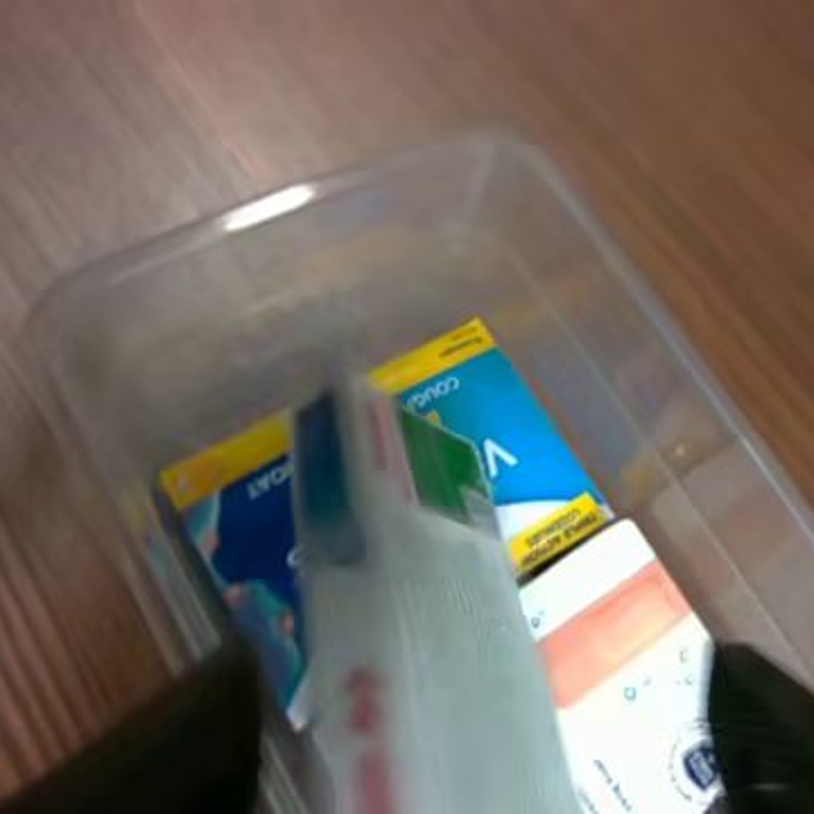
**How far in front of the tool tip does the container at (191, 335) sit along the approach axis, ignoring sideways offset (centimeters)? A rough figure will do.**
~17 cm

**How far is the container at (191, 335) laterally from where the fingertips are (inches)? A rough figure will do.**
left by 4 in

